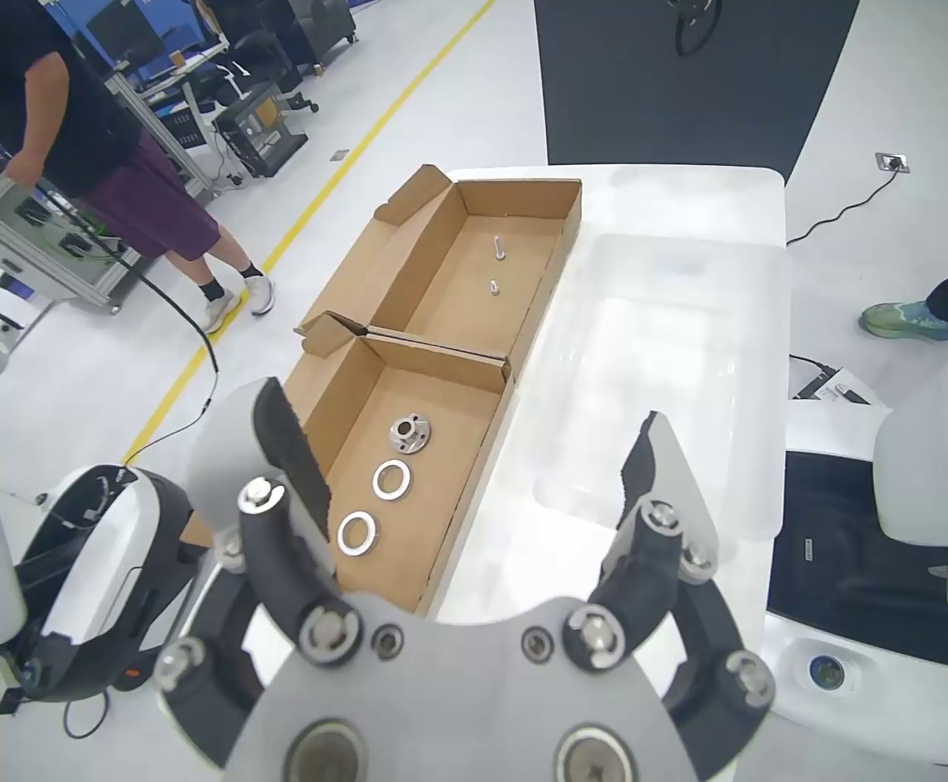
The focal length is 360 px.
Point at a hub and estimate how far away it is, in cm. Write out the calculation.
Location: (408, 432)
Endpoints: (391, 444), (429, 425)
Apparent span = sqrt((429 - 391)^2 + (444 - 425)^2) = 42 px
True span ≈ 5.6 cm
Distance from the camera = focal length * true span / apparent span = 360 * 5.6 / 42 = 48.0 cm
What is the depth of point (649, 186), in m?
0.56
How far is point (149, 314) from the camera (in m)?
2.17
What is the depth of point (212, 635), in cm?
6.8
